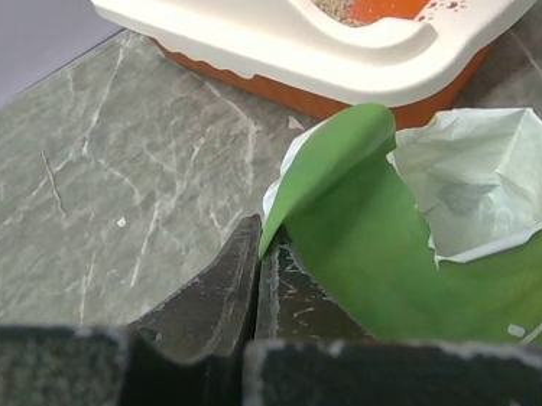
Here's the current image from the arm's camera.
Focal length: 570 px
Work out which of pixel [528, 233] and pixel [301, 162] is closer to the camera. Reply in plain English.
Going with pixel [301, 162].
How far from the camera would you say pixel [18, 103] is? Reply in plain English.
Looks like 0.670 m.
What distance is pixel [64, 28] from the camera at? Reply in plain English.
Looks like 0.670 m.
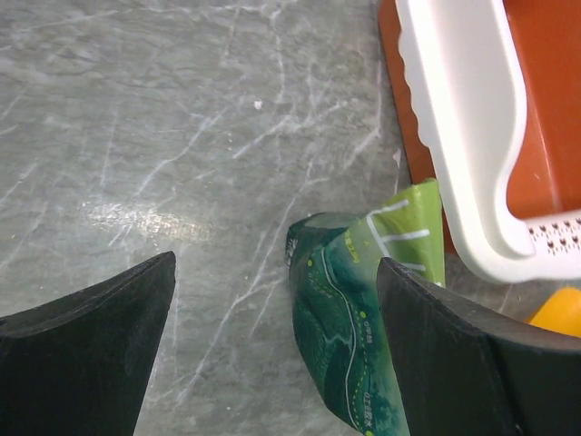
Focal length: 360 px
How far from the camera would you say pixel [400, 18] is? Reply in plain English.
Looks like 0.337 m.
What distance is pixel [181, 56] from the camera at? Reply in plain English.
Looks like 0.381 m.
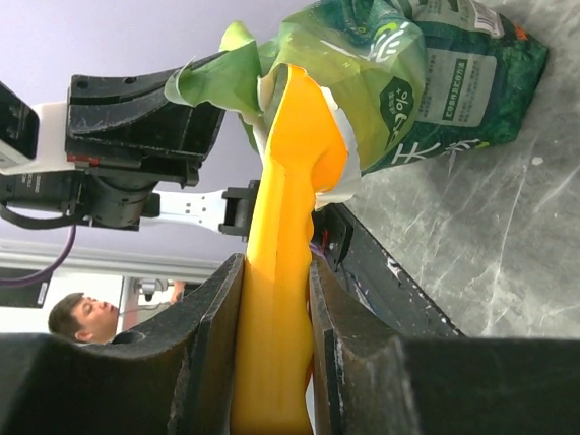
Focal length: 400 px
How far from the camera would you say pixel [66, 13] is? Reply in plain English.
Looks like 0.699 m.
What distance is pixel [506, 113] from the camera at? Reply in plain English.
Looks like 0.257 m.
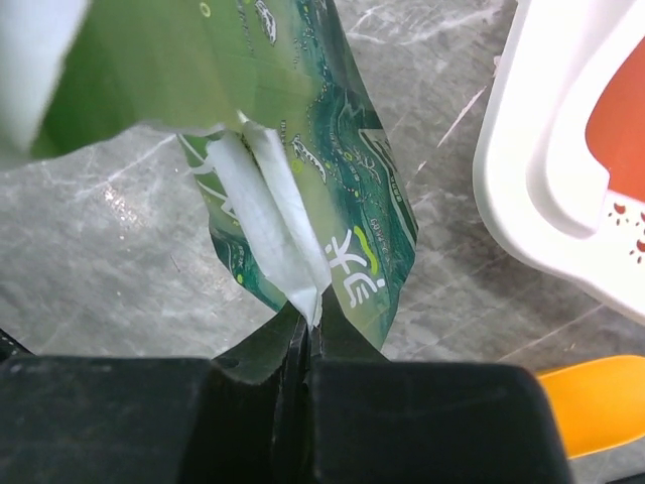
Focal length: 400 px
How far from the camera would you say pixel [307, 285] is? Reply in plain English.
Looks like 0.115 m.
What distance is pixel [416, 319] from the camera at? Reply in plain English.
Looks like 0.316 m.
